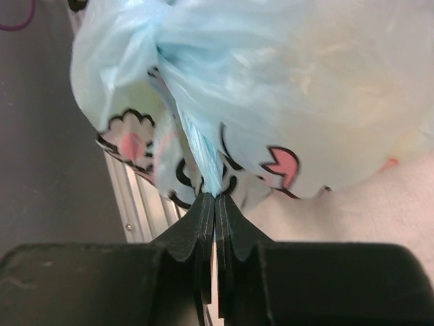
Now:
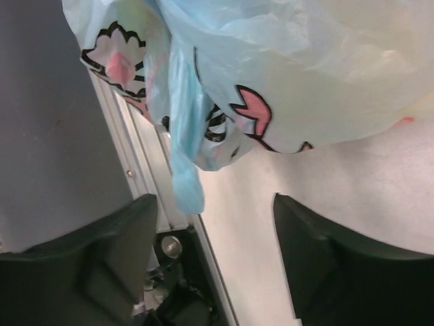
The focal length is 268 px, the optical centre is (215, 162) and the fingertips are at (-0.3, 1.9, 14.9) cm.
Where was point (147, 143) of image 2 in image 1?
[148, 197]
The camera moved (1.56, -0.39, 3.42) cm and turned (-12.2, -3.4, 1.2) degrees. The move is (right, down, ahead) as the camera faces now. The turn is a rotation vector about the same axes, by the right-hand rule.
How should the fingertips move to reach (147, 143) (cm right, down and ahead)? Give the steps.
In image 1: (148, 197)
Lens distortion: small
With the camera's turn undone = (148, 197) rotated by (12.2, 3.4, -1.2) degrees = (165, 141)
Parallax in x = 165 - 147 = 18 px
Pixels from centre = 165 - 215 = -50 px
Depth = (focal length × move right - pixels from centre × move ahead) / parallax = (268 × 1.56 - (-50) × 3.42) / 18 = (418.08 - (-171)) / 18 = 589.08 / 18 = 32.7 cm
Right of the camera = (x - centre x) × depth / focal length = (147 - 215) × 32.7 / 268 = -8.3 cm
Down from the camera = (y - centre y) × depth / focal length = (143 - 162) × 32.7 / 268 = -2.3 cm
Offset = (right, down, depth) - fingertips = (-8.3, -2.3, 32.7) - (-0.3, 1.9, 14.9) = (-8.0, -4.2, 17.8) cm
Would closing now pinch that exact spot? no
